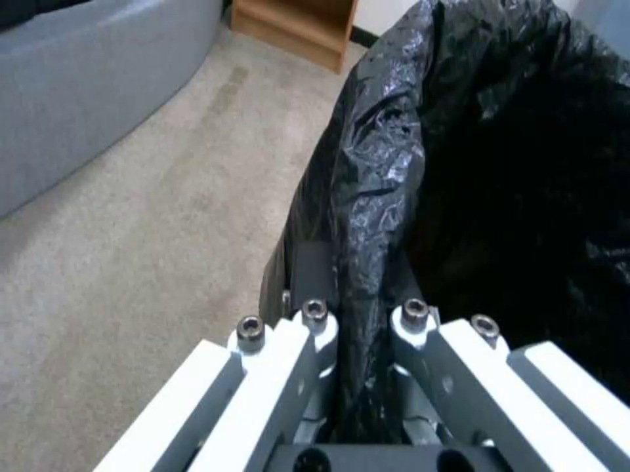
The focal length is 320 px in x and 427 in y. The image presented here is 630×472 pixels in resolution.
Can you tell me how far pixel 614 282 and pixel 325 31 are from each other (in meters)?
1.103

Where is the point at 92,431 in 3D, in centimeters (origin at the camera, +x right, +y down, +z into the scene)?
(-25.1, 16.5, 35.5)

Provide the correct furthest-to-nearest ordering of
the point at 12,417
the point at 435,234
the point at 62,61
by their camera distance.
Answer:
the point at 62,61, the point at 12,417, the point at 435,234

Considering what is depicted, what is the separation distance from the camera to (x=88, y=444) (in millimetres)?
346

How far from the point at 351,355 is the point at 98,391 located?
409mm

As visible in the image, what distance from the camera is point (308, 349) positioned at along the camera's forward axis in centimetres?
8.4

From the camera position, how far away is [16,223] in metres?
0.467

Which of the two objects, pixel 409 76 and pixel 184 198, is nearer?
pixel 409 76

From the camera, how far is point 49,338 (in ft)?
1.293

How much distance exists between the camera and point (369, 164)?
11.2 centimetres

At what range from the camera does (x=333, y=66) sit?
112.2cm

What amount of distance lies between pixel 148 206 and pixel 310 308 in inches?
21.56

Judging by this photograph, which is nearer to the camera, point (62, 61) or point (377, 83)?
point (377, 83)

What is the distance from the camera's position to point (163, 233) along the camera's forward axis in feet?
1.747

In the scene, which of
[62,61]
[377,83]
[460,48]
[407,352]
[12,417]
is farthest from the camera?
[62,61]

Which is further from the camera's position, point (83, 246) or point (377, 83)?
point (83, 246)

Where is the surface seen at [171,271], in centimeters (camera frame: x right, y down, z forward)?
(-22.5, 4.2, 49.9)

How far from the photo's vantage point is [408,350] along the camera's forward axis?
0.088 meters

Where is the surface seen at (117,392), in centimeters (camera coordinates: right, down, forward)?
(-23.9, 14.3, 38.3)

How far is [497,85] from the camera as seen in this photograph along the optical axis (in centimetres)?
17.3

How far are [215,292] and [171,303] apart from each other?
6.4cm

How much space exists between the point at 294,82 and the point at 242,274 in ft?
2.001

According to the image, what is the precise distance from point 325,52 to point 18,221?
0.914 m
